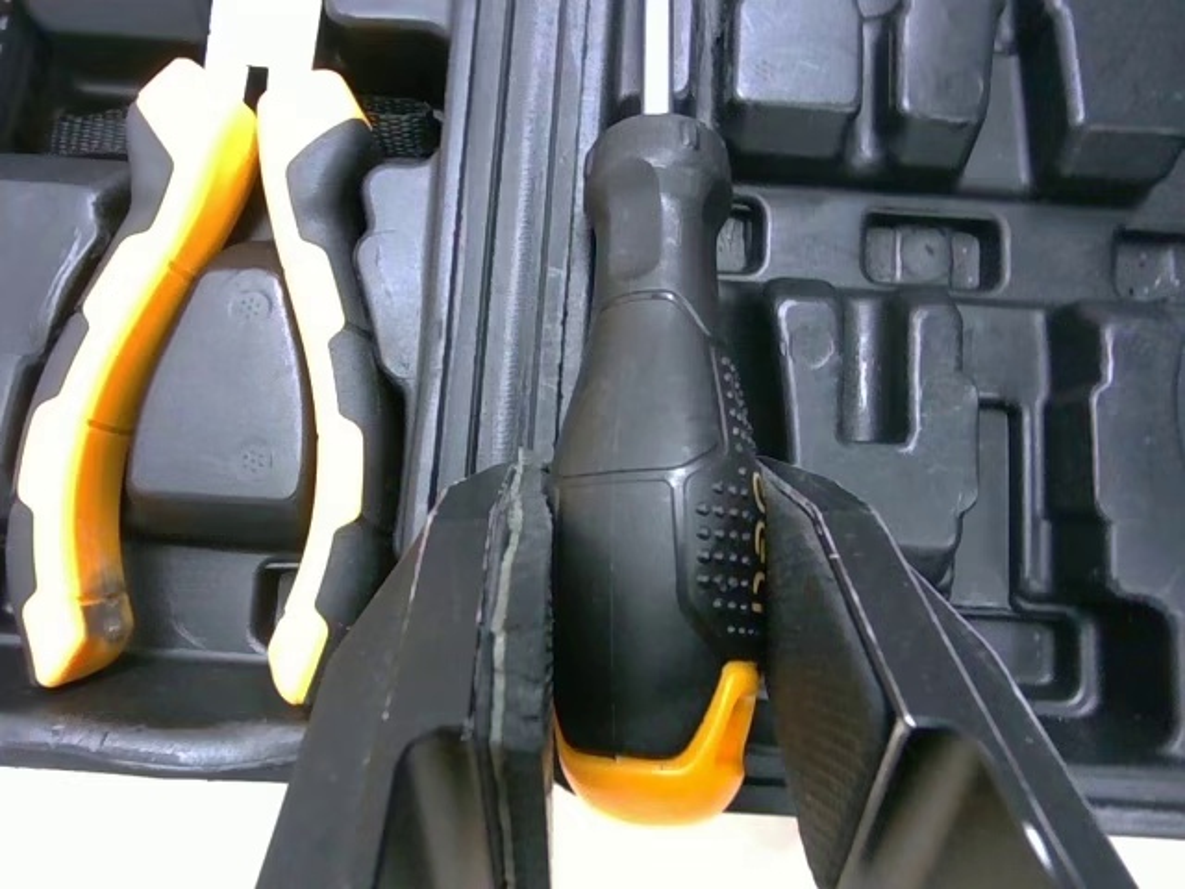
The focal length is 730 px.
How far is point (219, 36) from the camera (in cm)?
12.4
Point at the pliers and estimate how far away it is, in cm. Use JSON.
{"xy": [195, 139], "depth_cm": 11.7}
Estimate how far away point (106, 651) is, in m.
0.110
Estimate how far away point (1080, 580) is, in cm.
11.6
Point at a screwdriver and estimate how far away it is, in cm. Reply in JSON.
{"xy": [656, 482], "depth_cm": 8.2}
